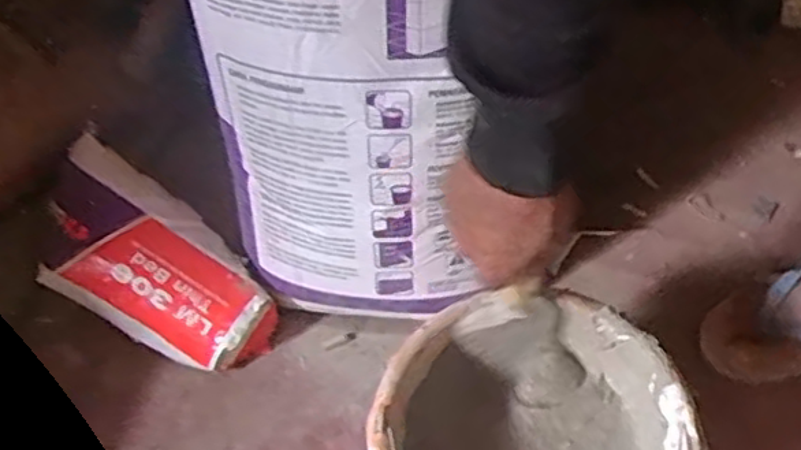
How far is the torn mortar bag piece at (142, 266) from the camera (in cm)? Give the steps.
Edge pixels: (53, 189), (270, 348)
Actual size ≈ 28.3 cm
Size in pixels = √((270 - 53)² + (348 - 189)²) = 269 px
Focal length ≈ 800 px
Depth = focal length × actual size / size in pixels = 800 × 28.3 / 269 = 84.2 cm
